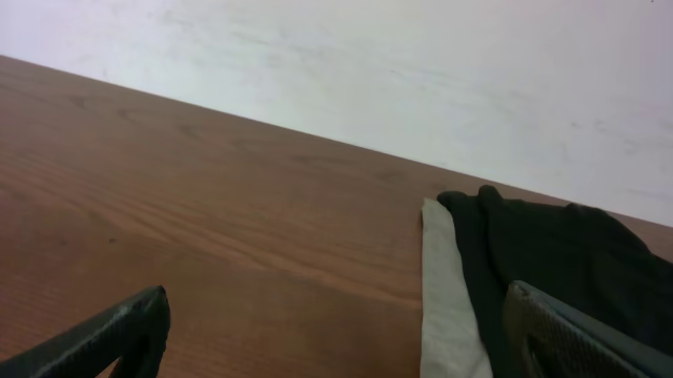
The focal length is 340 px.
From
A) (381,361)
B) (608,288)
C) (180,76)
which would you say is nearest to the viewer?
(381,361)

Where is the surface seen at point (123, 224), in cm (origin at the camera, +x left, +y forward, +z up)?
(21.1, 34.1, -3.7)

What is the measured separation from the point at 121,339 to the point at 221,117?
580 mm

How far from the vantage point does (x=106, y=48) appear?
625 millimetres

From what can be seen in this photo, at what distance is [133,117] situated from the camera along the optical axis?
1.793 feet

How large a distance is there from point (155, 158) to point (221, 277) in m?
0.236

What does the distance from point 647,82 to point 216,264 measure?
2.080ft

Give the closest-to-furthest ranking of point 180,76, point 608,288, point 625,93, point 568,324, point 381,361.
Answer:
1. point 568,324
2. point 381,361
3. point 608,288
4. point 625,93
5. point 180,76

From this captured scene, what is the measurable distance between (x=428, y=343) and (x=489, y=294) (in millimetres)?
92

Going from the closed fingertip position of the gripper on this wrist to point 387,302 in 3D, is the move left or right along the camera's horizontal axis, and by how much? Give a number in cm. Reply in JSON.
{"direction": "right", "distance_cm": 5.1}

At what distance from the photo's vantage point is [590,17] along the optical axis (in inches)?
18.48

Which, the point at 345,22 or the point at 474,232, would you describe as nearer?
the point at 474,232

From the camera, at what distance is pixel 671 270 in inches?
16.97

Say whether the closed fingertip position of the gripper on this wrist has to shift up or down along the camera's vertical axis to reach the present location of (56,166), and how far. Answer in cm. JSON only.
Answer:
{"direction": "up", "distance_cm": 6.0}

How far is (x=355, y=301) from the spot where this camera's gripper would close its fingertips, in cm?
23.4

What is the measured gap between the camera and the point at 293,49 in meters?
0.562

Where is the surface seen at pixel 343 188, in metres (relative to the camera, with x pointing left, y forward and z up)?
(-0.014, 0.486, -0.001)

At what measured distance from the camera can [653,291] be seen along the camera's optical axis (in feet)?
1.239

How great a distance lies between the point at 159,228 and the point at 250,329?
0.152 metres

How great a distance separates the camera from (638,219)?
23.02 inches

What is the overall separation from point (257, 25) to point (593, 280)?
581mm

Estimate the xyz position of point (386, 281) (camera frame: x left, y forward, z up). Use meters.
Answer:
(-0.054, 0.346, -0.096)

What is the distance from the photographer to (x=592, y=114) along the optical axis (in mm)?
524

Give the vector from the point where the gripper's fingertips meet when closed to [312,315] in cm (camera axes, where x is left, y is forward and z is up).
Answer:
(1.8, 20.0, -7.6)

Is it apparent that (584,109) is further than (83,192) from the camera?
Yes

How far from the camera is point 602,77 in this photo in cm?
49.9

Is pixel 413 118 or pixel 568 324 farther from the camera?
pixel 413 118
